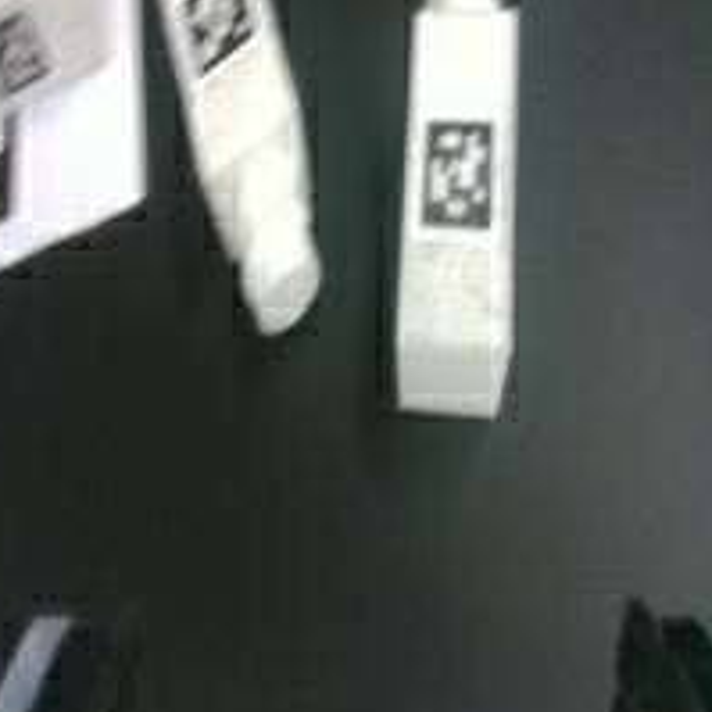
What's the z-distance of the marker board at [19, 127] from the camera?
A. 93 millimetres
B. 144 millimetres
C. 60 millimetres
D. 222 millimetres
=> D
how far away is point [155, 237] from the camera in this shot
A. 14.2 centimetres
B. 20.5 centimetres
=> B
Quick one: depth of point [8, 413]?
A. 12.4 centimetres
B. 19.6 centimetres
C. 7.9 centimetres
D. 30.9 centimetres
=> B
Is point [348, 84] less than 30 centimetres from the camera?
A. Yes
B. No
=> A
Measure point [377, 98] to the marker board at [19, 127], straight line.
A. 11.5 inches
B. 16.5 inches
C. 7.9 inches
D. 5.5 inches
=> D
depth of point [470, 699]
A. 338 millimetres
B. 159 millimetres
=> B
